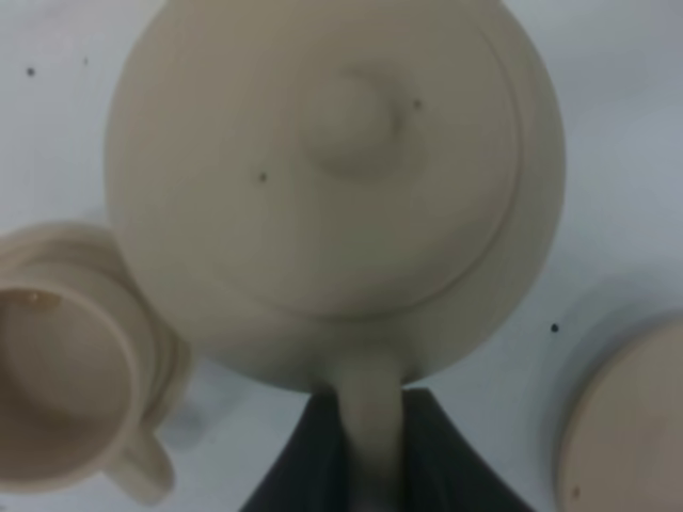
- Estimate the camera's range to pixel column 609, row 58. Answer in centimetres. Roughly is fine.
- Somewhere near 24 cm.
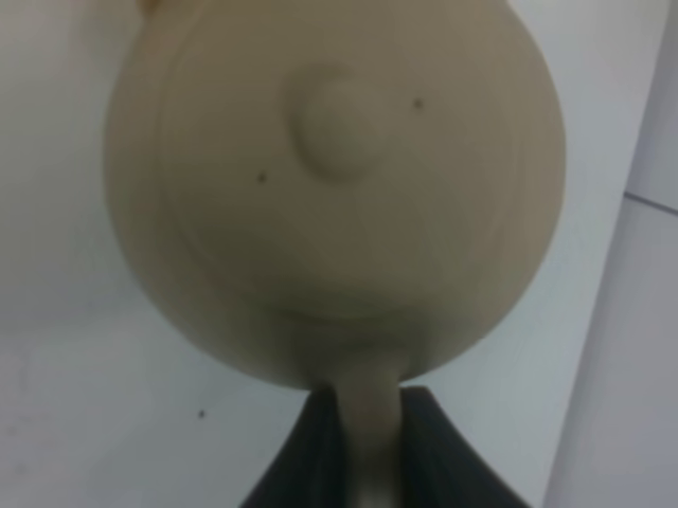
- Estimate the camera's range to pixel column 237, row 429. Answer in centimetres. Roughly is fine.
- Somewhere near 24 cm.
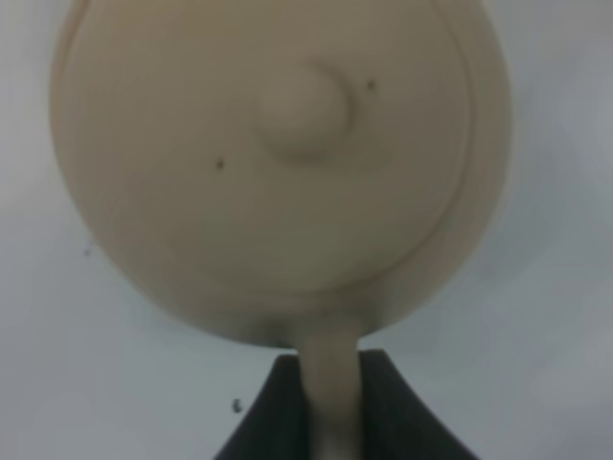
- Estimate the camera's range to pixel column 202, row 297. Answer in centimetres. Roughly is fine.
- Somewhere near 16 cm.
